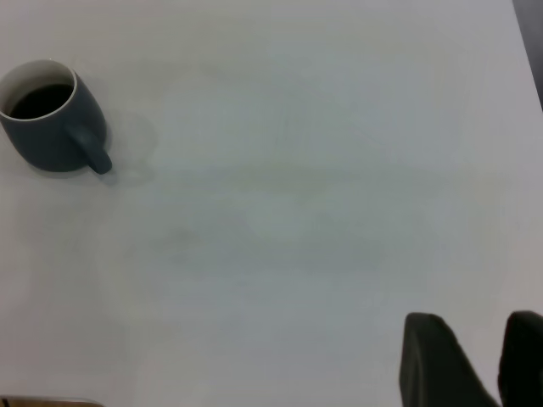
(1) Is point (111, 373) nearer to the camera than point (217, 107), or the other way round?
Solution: point (111, 373)
